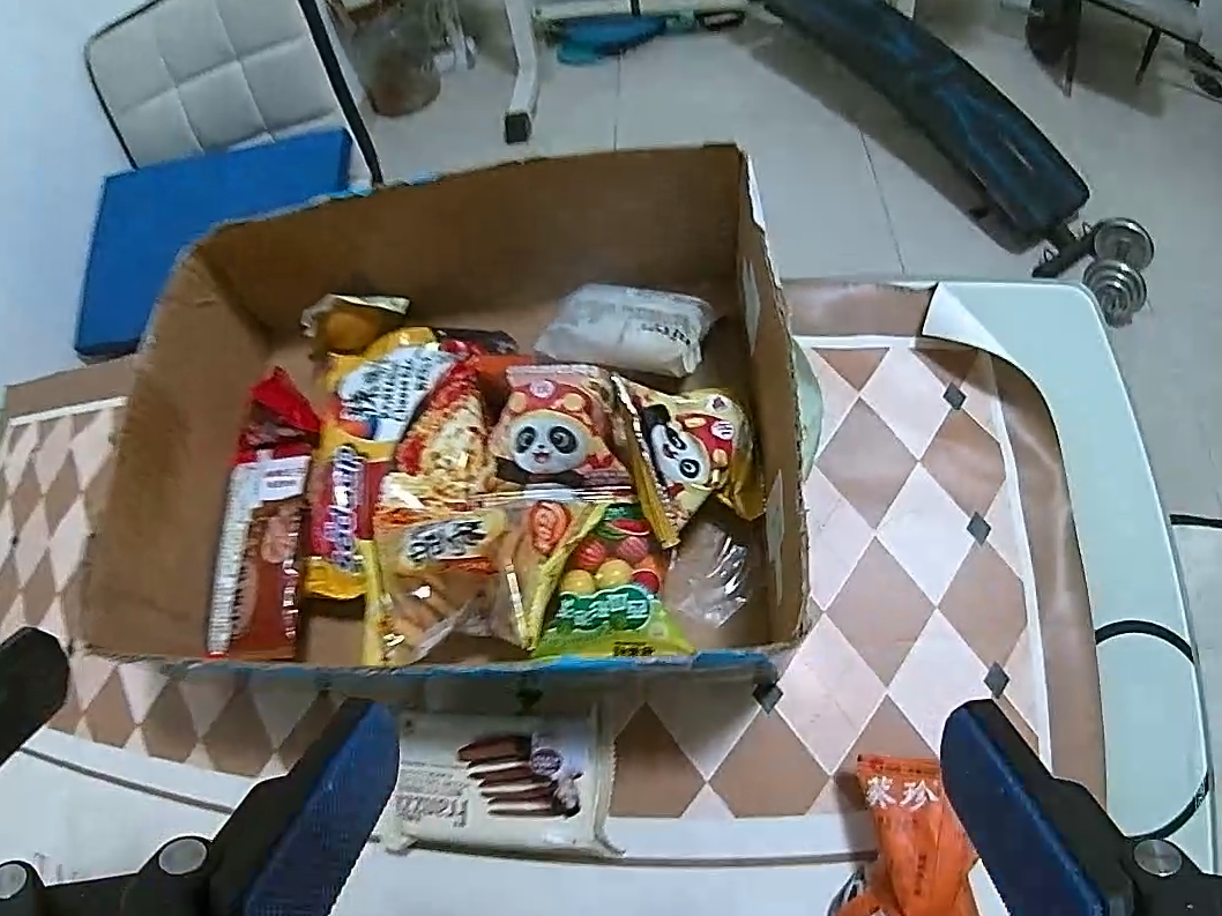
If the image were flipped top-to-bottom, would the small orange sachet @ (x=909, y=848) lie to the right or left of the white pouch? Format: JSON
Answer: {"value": "right"}
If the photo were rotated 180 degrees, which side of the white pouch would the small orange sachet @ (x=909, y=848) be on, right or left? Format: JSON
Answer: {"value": "left"}
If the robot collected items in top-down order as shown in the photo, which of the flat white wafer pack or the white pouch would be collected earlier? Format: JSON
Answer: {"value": "the white pouch"}
